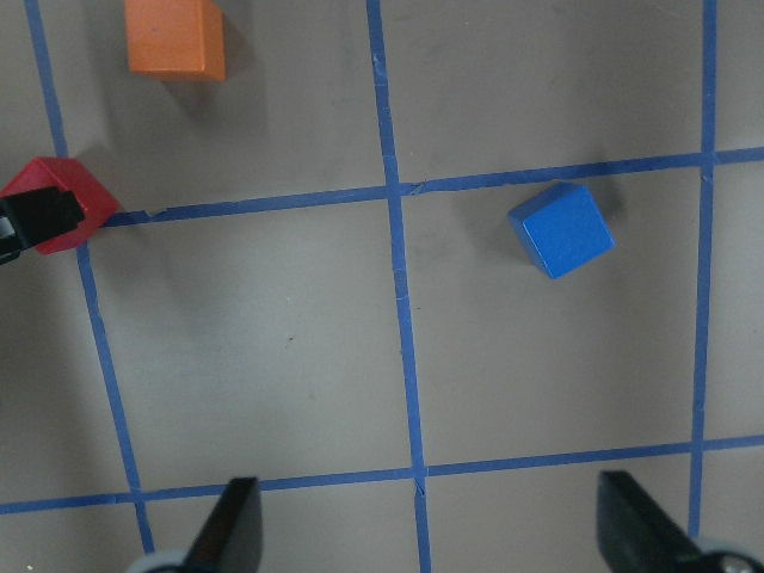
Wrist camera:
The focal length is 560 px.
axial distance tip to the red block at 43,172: 0.22 m
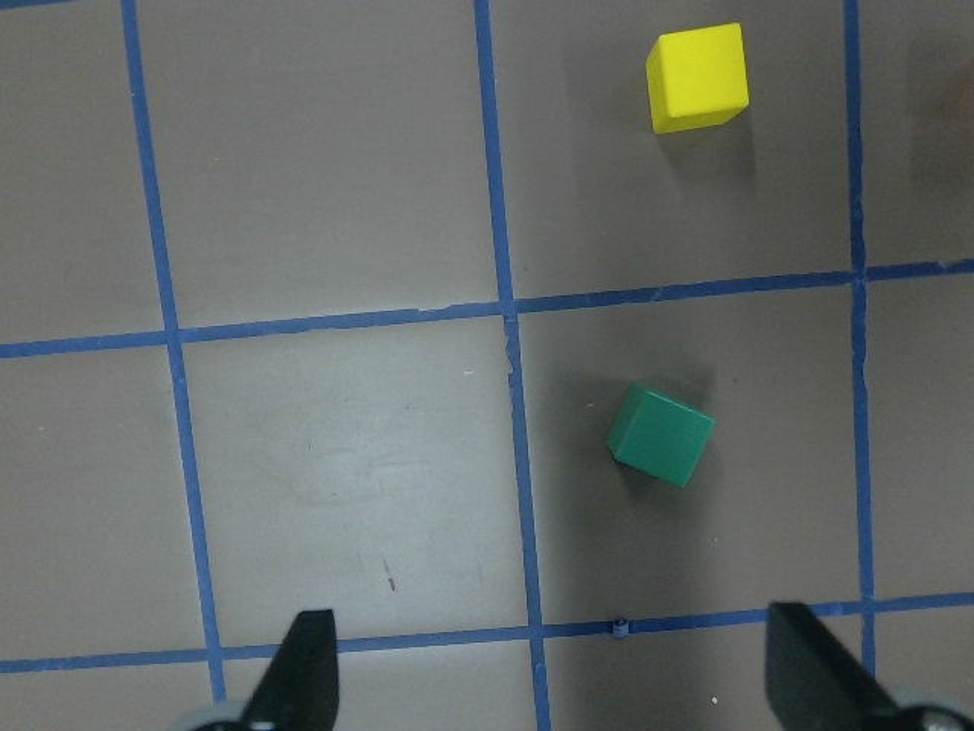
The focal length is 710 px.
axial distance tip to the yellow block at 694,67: 0.29 m
